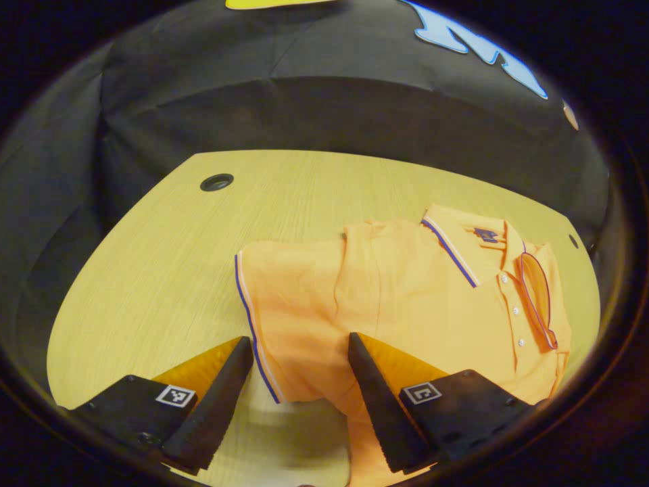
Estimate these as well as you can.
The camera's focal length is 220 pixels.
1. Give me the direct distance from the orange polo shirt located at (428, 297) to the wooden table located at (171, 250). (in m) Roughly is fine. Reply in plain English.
0.27 metres or so.
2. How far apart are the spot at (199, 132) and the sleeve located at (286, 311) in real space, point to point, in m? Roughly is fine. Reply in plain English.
Straight line: 0.49 metres.
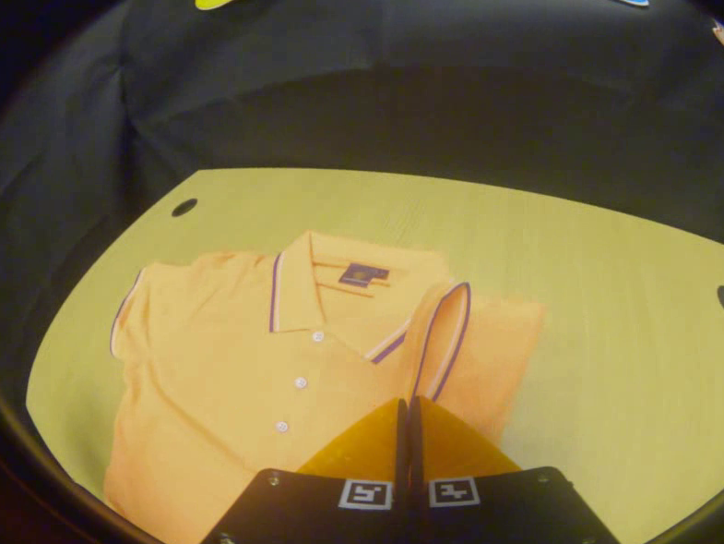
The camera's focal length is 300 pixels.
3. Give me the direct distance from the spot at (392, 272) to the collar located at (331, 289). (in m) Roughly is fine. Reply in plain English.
0.06 metres or so.
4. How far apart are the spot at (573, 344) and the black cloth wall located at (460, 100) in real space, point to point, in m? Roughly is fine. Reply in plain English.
Straight line: 0.34 metres.
